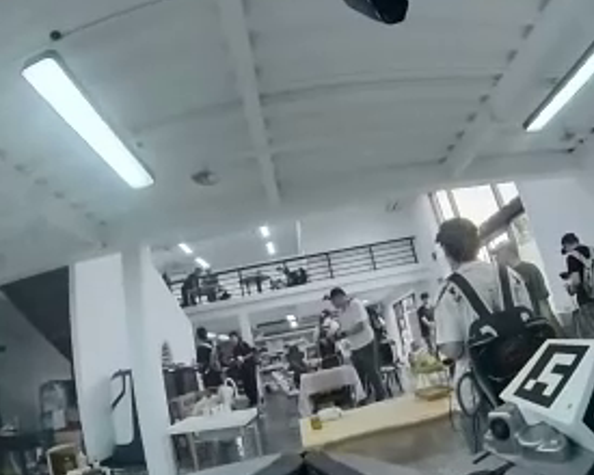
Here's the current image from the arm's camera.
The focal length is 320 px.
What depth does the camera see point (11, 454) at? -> 222 cm.
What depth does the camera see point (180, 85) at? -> 190 cm.
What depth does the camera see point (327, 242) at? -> 558 cm.
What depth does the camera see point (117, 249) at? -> 316 cm.
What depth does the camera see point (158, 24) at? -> 148 cm.
